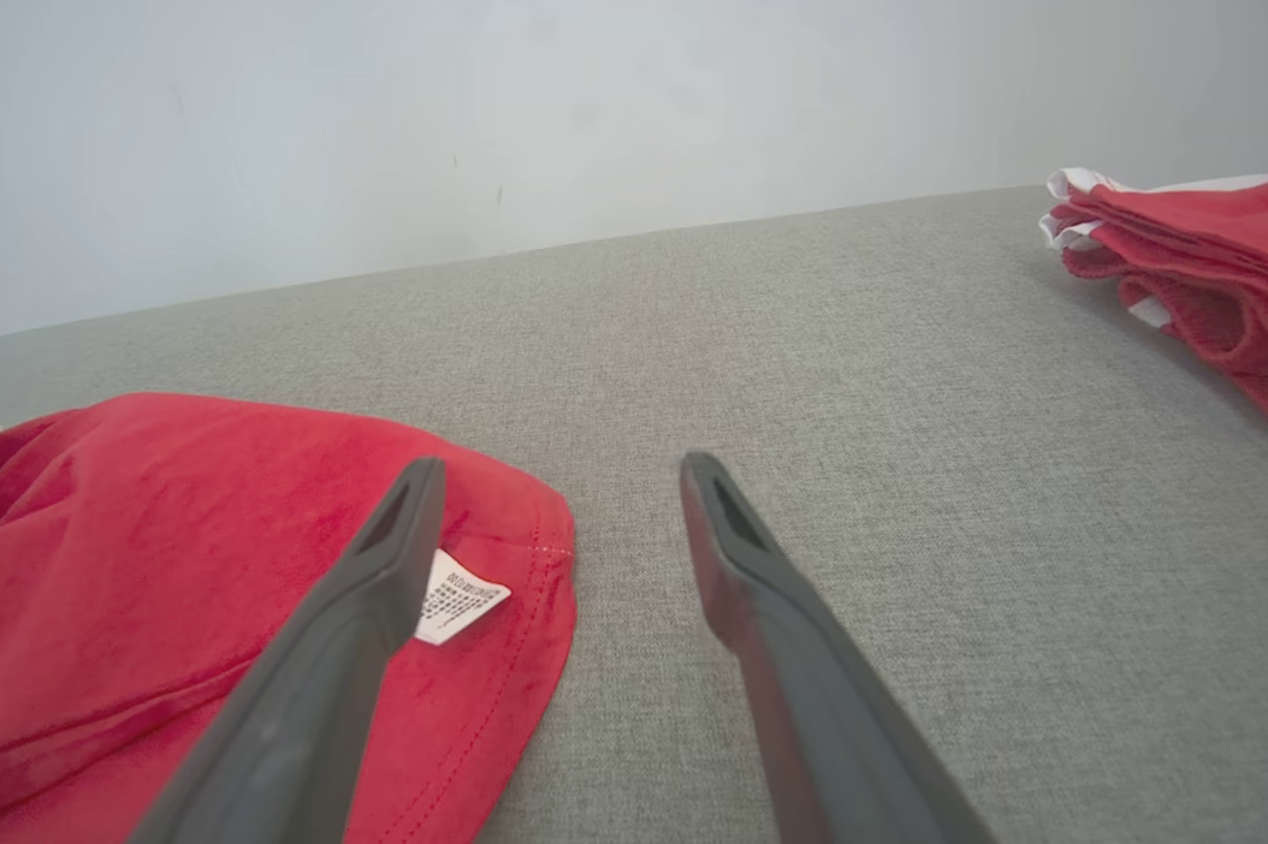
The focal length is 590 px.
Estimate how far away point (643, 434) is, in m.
0.221
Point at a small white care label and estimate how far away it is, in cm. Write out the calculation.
Position in the image: (462, 595)
Edge pixels: (431, 643), (472, 574)
Apparent span = √((472 - 431)² + (643 - 574)²) = 80 px
Physical span ≈ 2.2 cm
Distance from the camera = focal length · physical span / apparent span = 590 · 2.2 / 80 = 16.2 cm
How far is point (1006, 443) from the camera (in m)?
0.195
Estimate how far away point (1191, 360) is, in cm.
21.4
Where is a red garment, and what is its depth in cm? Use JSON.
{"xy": [152, 515], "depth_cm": 17.8}
